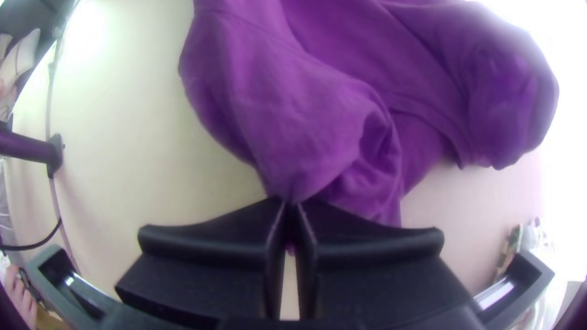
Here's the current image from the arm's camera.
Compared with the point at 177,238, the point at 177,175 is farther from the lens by twelve centimetres.
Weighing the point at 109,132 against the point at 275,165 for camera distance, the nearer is the point at 275,165.
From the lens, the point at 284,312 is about fifteen centimetres away.
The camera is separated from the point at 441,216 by seventeen centimetres.
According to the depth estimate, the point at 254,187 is sixteen centimetres from the camera.
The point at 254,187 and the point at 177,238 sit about twelve centimetres from each other.
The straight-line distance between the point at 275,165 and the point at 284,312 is thirteen centimetres.
